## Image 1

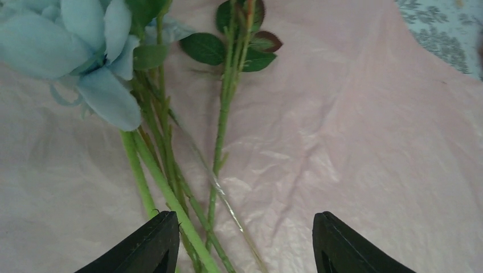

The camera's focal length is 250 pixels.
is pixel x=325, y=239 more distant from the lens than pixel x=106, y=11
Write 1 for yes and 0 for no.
0
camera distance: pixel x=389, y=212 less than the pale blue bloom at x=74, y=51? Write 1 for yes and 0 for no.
0
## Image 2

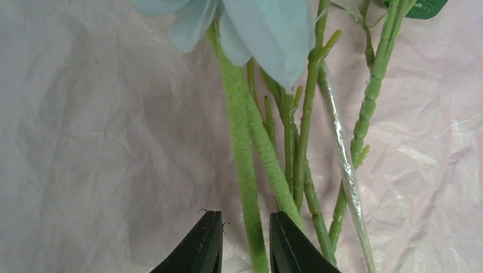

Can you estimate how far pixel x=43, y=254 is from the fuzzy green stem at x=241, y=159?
Between the fuzzy green stem at x=241, y=159 and pixel x=43, y=254, the distance is 8.0 centimeters.
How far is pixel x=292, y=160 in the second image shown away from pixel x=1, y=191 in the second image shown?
The estimated distance from pixel x=1, y=191 in the second image shown to pixel x=292, y=160 in the second image shown is 10.6 centimeters.
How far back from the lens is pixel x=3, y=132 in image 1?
The scene depth at pixel x=3, y=132 in image 1 is 16.6 centimeters.
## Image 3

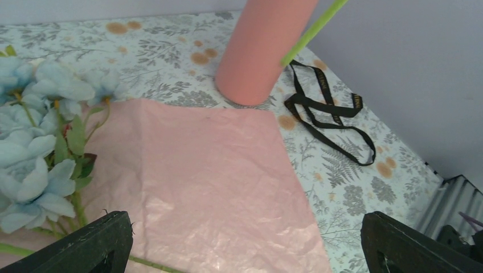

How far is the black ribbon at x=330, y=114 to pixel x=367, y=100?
The distance from the black ribbon at x=330, y=114 to pixel x=367, y=100 is 23.5 centimeters.
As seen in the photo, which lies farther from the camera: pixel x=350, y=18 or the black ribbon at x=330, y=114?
Of the two, pixel x=350, y=18 and the black ribbon at x=330, y=114, the farther is pixel x=350, y=18.
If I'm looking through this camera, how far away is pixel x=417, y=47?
The distance between the lens and pixel x=417, y=47 is 61.7 centimeters.
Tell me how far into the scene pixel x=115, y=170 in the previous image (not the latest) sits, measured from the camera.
In camera coordinates, pixel x=115, y=170 in the previous image (not the latest) has a depth of 9.6 centimeters.
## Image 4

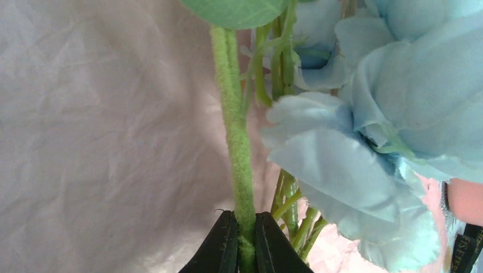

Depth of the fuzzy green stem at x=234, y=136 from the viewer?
Relative to the camera, the fuzzy green stem at x=234, y=136 sits at a depth of 7.7 centimeters.
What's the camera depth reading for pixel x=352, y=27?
In this image, the depth of pixel x=352, y=27 is roughly 8.2 centimeters.
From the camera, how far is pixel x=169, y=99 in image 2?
The distance from the camera to pixel x=169, y=99 in image 2 is 10.1 centimeters.
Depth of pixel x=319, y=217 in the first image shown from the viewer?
Looking through the camera, pixel x=319, y=217 in the first image shown is about 9.1 centimeters away.
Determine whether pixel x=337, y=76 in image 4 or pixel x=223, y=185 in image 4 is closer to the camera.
The nearer to the camera, of pixel x=337, y=76 in image 4 and pixel x=223, y=185 in image 4, is pixel x=337, y=76 in image 4.
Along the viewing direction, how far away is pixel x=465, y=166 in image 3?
Pixel x=465, y=166 in image 3 is at a depth of 63.1 centimeters.
